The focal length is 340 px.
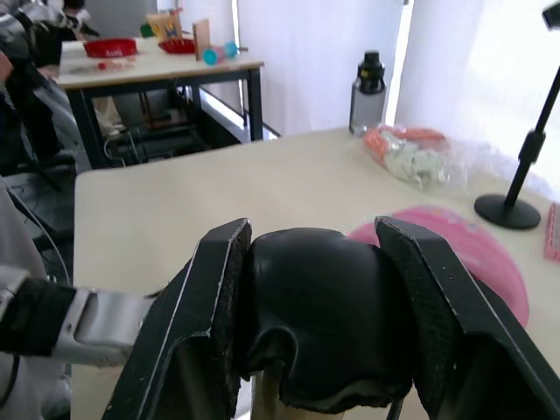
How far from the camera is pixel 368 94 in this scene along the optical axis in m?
0.803

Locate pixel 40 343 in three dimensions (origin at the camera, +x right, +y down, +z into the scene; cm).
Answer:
(-18.7, 10.6, 26.4)

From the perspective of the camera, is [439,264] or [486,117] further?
[486,117]

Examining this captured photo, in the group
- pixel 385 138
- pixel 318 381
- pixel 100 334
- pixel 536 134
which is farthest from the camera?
pixel 385 138

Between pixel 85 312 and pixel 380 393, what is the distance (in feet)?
0.937

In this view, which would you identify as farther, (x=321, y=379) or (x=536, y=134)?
(x=536, y=134)

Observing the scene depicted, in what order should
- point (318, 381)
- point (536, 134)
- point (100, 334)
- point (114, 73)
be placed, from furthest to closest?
point (114, 73), point (536, 134), point (100, 334), point (318, 381)

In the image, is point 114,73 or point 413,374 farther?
point 114,73

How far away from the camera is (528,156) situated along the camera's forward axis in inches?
20.38

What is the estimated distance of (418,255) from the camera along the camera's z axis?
0.069 m

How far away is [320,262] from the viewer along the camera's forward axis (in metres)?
0.075

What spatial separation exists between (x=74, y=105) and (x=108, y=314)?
1.160 m

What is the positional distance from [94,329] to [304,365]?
27.5 centimetres

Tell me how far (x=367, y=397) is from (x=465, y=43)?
0.889 m

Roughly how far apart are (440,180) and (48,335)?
0.611 m

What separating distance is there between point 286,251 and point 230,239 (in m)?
0.013

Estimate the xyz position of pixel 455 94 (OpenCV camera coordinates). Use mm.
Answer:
(411, -263, 796)

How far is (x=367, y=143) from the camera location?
743 millimetres

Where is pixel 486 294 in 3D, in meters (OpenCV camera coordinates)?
(0.037, 0.015, 0.060)

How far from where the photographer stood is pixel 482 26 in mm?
713

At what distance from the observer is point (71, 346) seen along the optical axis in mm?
269

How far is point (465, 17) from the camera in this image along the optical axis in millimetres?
742

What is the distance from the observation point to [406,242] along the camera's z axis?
0.074 metres
